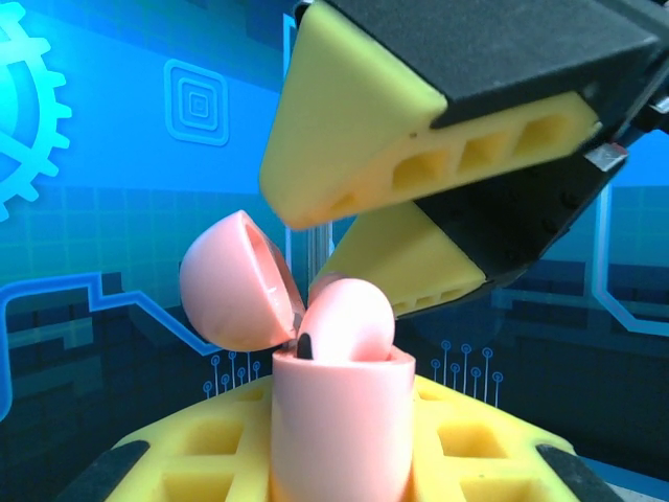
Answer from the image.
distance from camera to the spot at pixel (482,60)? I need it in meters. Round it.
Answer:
0.06 m
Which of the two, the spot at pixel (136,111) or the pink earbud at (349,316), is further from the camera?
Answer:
The spot at pixel (136,111)
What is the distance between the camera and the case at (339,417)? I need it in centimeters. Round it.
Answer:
5 cm
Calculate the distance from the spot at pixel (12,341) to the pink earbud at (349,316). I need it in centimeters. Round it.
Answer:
53 cm
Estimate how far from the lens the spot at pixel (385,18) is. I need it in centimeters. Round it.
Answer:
7 cm
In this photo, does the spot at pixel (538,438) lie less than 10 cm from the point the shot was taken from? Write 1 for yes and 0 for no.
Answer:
1
